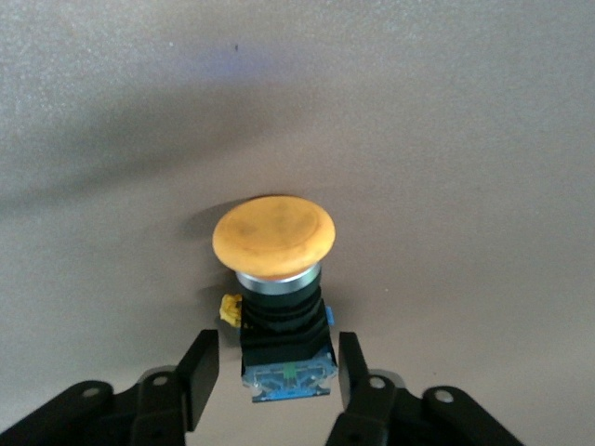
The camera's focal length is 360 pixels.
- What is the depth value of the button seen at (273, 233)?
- 11.1 centimeters.
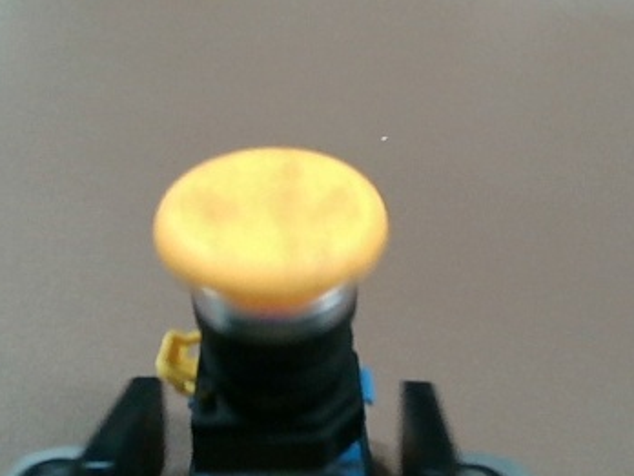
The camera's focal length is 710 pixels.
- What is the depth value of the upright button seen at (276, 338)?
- 11.1 centimeters.
